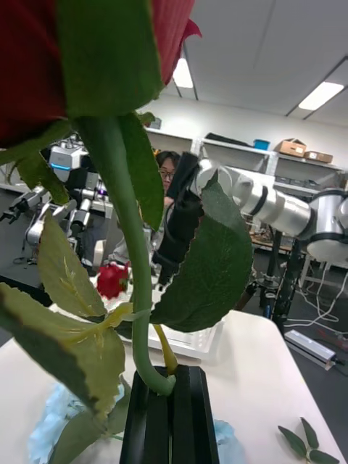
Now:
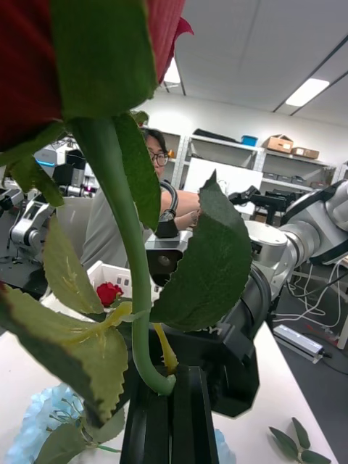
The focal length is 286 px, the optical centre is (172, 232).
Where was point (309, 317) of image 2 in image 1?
[322, 323]
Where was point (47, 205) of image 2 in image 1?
[62, 208]
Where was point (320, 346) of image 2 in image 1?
[333, 353]
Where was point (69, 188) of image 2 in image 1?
[83, 191]
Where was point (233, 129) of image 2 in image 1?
[246, 133]
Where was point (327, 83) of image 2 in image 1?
[341, 86]
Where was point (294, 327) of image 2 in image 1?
[306, 332]
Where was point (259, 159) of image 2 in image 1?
[272, 163]
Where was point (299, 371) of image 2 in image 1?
[310, 377]
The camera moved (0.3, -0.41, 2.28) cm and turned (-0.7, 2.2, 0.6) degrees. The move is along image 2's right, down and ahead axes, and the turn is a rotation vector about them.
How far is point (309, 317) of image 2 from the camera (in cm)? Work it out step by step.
Match in image 1: (322, 323)
Lens distortion: small
Without the rotation = (322, 323) rotated by (0.7, -2.2, -0.6) degrees = (309, 316)
Parallax in y = 316 - 317 = -1 px, too small to triangulate
Depth by eye ~ 310.9 cm
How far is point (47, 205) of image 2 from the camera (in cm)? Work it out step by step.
Match in image 1: (62, 208)
Lens distortion: small
Without the rotation = (62, 208) rotated by (0.7, -2.2, -0.6) degrees = (49, 205)
Parallax in x = 49 - 47 = 2 px, too small to triangulate
Depth by eye ~ 213.5 cm
